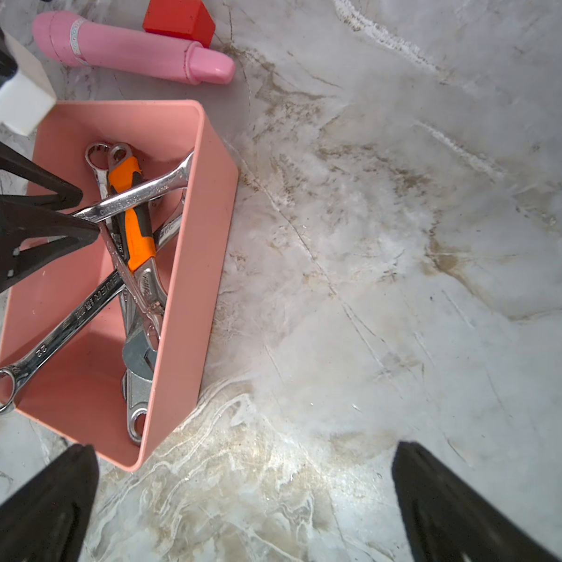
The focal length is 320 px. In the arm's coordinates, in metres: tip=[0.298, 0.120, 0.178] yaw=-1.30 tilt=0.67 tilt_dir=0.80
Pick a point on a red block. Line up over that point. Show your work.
Red block: pixel (176, 22)
Where the gripper would land: (327, 371)
Offset right in the image ≈ -0.119 m
Offset up in the image ≈ 0.281 m
Image right, in the arm's axes = (cos(yaw), sin(yaw)) = (cos(-1.30), sin(-1.30)) = (0.267, -0.964)
Image up, in the arm's axes = (-sin(yaw), cos(yaw)) = (0.964, 0.267)
Move = offset right · image right + offset up · image up = -0.119 · (0.267, -0.964) + 0.281 · (0.964, 0.267) = (0.239, 0.190) m
Target = tip + move = (0.298, 0.120) + (0.239, 0.190) = (0.537, 0.310) m
Length of the move = √(0.239² + 0.190²) = 0.305 m
Lined up to begin with (within 0.02 m)? 0.305 ≥ 0.02, so no
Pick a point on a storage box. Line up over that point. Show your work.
Storage box: pixel (70, 399)
Where the gripper would land: (327, 371)
Offset right in the image ≈ -0.206 m
Offset up in the image ≈ -0.028 m
Image right, in the arm's axes = (cos(yaw), sin(yaw)) = (cos(-1.30), sin(-1.30)) = (0.267, -0.964)
Image up, in the arm's axes = (-sin(yaw), cos(yaw)) = (0.964, 0.267)
Move = offset right · image right + offset up · image up = -0.206 · (0.267, -0.964) + (-0.028) · (0.964, 0.267) = (-0.082, 0.191) m
Target = tip + move = (0.298, 0.120) + (-0.082, 0.191) = (0.216, 0.311) m
Length of the move = √((-0.082)² + 0.191²) = 0.208 m
Lined up to begin with (within 0.02 m)? 0.208 ≥ 0.02, so no
